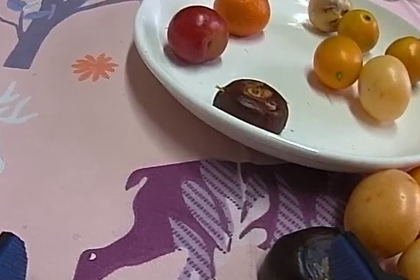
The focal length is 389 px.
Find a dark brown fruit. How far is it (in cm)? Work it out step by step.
Pixel: (252, 106)
Edges: (221, 88), (287, 117)
Span in pixels = √((287 - 221)² + (117 - 88)²) = 72 px
Real span ≈ 4.0 cm
Distance from the camera = focal length × real span / span in pixels = 389 × 4.0 / 72 = 21.6 cm
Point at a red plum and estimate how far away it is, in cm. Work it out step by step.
Pixel: (197, 33)
Edges: (165, 32), (228, 38)
Span in pixels = √((228 - 165)² + (38 - 32)²) = 63 px
Real span ≈ 4.3 cm
Distance from the camera = focal length × real span / span in pixels = 389 × 4.3 / 63 = 26.6 cm
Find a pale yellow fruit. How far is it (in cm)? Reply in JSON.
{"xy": [384, 87], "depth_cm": 21.7}
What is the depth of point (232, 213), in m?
0.191
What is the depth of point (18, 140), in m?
0.218
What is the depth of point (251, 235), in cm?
18.2
